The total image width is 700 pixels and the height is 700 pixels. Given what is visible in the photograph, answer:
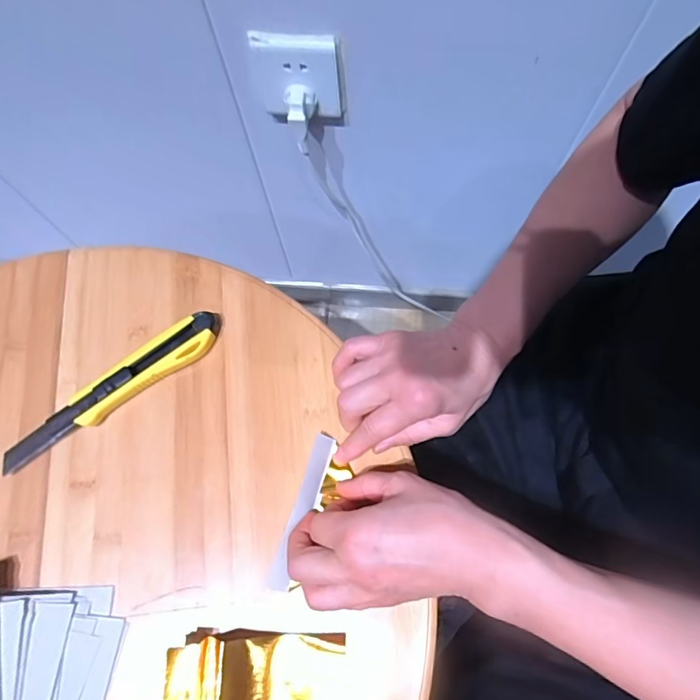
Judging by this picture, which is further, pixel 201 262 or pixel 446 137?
pixel 446 137

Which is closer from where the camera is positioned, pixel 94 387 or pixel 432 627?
pixel 432 627

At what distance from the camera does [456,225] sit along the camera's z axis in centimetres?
69.9

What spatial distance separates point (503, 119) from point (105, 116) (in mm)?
511

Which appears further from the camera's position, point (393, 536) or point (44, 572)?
point (44, 572)

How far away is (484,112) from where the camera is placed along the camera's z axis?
524 millimetres

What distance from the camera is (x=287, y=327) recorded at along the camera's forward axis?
1.344 ft

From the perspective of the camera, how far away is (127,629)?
0.333 metres

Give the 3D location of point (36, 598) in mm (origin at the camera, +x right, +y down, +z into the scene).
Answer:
(-226, 179, 334)

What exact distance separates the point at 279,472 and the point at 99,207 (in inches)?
23.98

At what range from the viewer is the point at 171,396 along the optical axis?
0.392 meters

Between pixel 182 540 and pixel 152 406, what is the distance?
0.370ft

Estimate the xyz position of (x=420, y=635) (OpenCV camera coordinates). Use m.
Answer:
(0.052, 0.209, 0.325)

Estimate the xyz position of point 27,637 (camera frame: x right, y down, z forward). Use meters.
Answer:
(-0.226, 0.202, 0.325)

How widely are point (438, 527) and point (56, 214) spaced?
79.6 cm

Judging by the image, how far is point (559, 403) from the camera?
0.410 metres

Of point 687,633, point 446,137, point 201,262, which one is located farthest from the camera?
point 446,137

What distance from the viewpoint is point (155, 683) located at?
12.60 inches

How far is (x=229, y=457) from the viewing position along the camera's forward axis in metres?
0.374

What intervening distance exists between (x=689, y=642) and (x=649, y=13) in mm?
503

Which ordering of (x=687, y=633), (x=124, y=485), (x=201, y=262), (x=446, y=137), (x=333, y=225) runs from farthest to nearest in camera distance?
1. (x=333, y=225)
2. (x=446, y=137)
3. (x=201, y=262)
4. (x=124, y=485)
5. (x=687, y=633)

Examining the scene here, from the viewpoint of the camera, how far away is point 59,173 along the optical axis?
695 millimetres

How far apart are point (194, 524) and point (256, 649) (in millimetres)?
101
